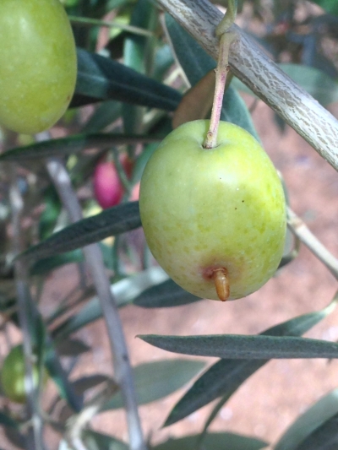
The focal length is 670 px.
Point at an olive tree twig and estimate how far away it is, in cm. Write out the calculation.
Position in the image: (105, 303)
Endpoints: (44, 133), (145, 447)
Apparent size = √((145 − 44)² + (447 − 133)²) = 330 px
True size ≈ 7.3 cm
Distance = focal length × true size ÷ apparent size = 670 × 7.3 ÷ 330 = 14.8 cm
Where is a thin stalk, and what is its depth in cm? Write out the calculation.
Position in the image: (219, 89)
Endpoints: (209, 148), (227, 33)
Apparent size = √((227 − 209)² + (148 − 33)²) = 116 px
True size ≈ 1.5 cm
Distance = focal length × true size ÷ apparent size = 670 × 1.5 ÷ 116 = 8.7 cm
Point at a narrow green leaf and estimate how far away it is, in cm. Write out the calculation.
Position in the image: (201, 67)
Endpoints: (166, 15), (258, 138)
Apparent size = √((258 − 166)² + (138 − 15)²) = 154 px
True size ≈ 2.8 cm
Distance = focal length × true size ÷ apparent size = 670 × 2.8 ÷ 154 = 12.2 cm
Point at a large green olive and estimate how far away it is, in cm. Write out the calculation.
Position in the image: (214, 212)
Endpoints: (190, 122), (236, 298)
Apparent size = √((236 − 190)² + (298 − 122)²) = 182 px
True size ≈ 2.3 cm
Distance = focal length × true size ÷ apparent size = 670 × 2.3 ÷ 182 = 8.5 cm
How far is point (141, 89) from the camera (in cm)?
13.6
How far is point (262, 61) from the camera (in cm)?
9.3
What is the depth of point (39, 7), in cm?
9.7
